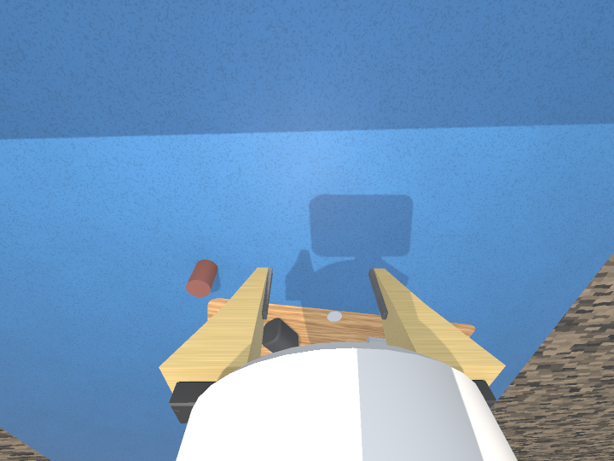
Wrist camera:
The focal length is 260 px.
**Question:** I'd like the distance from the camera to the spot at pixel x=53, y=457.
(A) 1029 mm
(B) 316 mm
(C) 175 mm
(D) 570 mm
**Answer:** D

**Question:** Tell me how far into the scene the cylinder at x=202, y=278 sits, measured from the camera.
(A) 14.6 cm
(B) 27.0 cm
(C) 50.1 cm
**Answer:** B

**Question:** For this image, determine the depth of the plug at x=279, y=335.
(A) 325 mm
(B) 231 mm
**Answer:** A

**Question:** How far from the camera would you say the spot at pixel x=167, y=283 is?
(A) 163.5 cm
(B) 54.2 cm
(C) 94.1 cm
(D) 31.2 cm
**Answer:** D

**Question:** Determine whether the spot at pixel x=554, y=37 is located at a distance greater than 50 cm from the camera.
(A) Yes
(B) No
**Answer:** B

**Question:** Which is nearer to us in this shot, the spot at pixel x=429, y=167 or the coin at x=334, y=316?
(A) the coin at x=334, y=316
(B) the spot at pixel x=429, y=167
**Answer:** B

